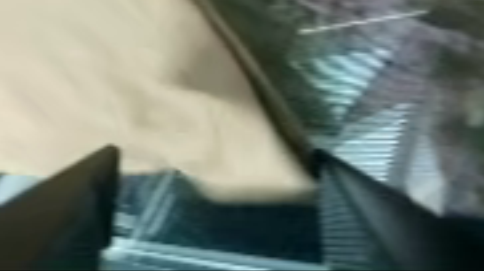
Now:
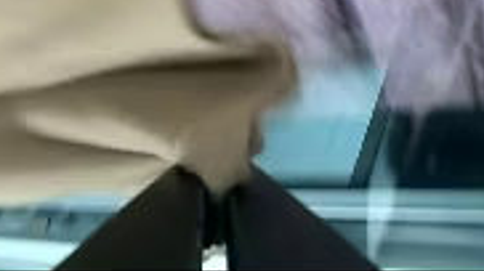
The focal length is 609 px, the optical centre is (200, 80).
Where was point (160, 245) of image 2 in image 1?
on the gripper
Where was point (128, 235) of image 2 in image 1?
on the gripper
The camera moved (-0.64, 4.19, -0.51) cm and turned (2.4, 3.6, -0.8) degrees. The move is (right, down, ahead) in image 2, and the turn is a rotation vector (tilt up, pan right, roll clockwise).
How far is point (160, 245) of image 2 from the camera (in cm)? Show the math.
Match in image 1: it moves with the camera, so can't triangulate
Depth by eye ≈ 12.7 cm
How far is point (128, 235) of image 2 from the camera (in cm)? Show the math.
Match in image 1: it moves with the camera, so can't triangulate
Depth by eye ≈ 13.0 cm
